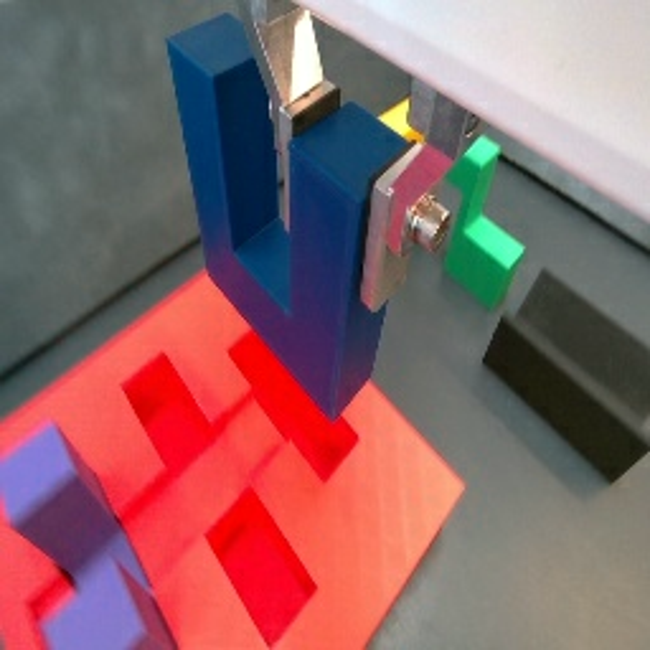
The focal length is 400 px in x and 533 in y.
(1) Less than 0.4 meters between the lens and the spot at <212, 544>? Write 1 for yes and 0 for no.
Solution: 1
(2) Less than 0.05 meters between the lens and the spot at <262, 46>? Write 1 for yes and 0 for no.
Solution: 0
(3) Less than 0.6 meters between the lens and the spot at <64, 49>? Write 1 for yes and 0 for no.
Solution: 1
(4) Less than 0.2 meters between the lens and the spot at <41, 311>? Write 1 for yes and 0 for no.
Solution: 0
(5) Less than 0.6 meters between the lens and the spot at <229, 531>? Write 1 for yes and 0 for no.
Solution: 1
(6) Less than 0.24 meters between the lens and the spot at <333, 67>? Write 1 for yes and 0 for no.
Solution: 0
